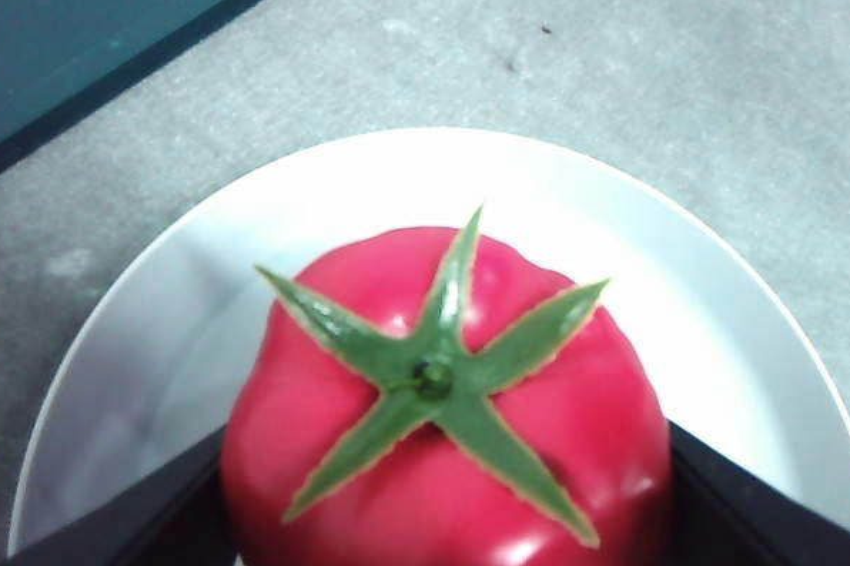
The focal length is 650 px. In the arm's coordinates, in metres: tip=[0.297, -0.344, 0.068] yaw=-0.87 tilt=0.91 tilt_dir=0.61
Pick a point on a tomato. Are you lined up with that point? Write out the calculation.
Tomato: at (445, 476)
Going straight down, the gripper lands at: (453, 427)
Offset right in the picture ≈ -0.004 m
Offset up in the picture ≈ -0.016 m
Picture right, in the arm's axes = (cos(yaw), sin(yaw)) = (cos(-0.87), sin(-0.87)) = (0.645, -0.764)
Picture up, in the arm's axes = (-sin(yaw), cos(yaw)) = (0.764, 0.645)
Move = offset right × picture right + offset up × picture up = -0.004 × (0.645, -0.764) + (-0.016) × (0.764, 0.645) = (-0.015, -0.007) m
Goal = tip + move = (0.297, -0.344) + (-0.015, -0.007) = (0.282, -0.351) m
Distance to move = √((-0.015)² + (-0.007)²) = 0.017 m
Lined up (within 0.02 m)? 0.017 < 0.02, so yes
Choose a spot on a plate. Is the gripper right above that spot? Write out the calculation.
Plate: at (723, 315)
Going straight down, the gripper lands at: (453, 427)
Offset right in the picture ≈ 0.079 m
Offset up in the picture ≈ 0.044 m
Picture right, in the arm's axes = (cos(yaw), sin(yaw)) = (cos(-0.87), sin(-0.87)) = (0.645, -0.764)
Picture up, in the arm's axes = (-sin(yaw), cos(yaw)) = (0.764, 0.645)
Move = offset right × picture right + offset up × picture up = 0.079 × (0.645, -0.764) + 0.044 × (0.764, 0.645) = (0.085, -0.032) m
Goal = tip + move = (0.297, -0.344) + (0.085, -0.032) = (0.382, -0.376) m
Distance to move = √(0.085² + (-0.032)²) = 0.091 m
Lined up (within 0.02 m)? 0.091 ≥ 0.02, so no
